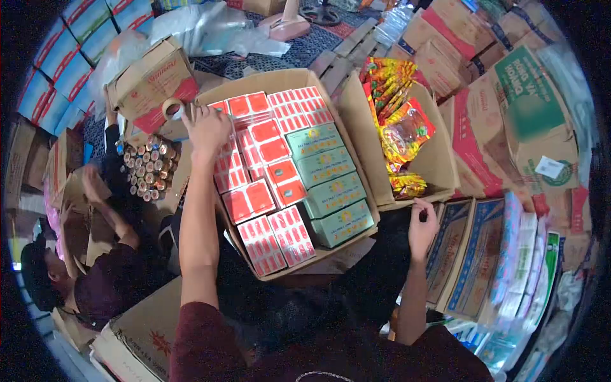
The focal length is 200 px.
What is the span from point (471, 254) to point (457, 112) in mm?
580

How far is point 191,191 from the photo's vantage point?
11.83 inches

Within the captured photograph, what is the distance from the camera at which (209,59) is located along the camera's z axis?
0.923 m

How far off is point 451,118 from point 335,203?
0.636m

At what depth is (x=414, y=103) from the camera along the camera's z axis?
0.527 m

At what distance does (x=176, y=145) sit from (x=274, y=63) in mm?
750

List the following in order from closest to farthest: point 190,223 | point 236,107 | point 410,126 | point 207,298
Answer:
point 207,298
point 190,223
point 236,107
point 410,126

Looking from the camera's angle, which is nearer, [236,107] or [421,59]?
[236,107]

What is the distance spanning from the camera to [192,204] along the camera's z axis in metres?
0.296

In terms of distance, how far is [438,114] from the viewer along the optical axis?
1.750ft

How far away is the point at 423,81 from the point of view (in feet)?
2.444

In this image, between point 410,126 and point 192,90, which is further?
point 192,90

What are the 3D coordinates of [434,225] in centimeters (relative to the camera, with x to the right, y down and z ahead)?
(31.0, 8.1, 39.7)

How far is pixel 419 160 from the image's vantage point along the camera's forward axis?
2.142 ft

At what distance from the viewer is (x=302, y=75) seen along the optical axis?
1.672 ft

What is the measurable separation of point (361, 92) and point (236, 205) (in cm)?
44.4

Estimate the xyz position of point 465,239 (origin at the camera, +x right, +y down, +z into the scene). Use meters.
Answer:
(0.681, 0.204, 0.610)

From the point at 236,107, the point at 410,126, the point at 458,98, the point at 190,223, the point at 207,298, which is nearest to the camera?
the point at 207,298

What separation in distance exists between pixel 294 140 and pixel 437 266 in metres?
0.769

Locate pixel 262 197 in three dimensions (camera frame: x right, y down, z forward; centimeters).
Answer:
(-10.0, 1.4, 44.8)

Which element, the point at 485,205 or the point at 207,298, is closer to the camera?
the point at 207,298

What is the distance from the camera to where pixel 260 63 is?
99.7cm

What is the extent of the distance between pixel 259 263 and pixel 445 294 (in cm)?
72.8
